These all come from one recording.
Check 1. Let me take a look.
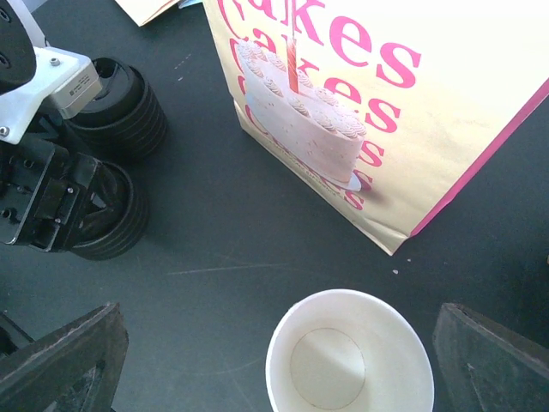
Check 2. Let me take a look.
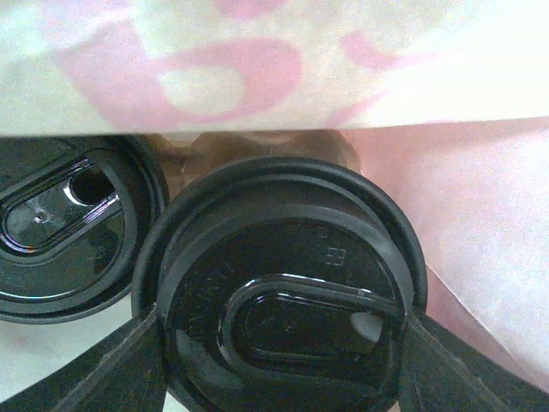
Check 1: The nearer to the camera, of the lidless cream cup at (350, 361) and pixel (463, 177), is pixel (463, 177).
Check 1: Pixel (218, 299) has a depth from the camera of thirty centimetres.
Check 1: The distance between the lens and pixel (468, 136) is fourteen centimetres.
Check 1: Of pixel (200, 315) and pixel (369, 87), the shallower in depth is pixel (369, 87).
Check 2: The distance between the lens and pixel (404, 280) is nine centimetres.
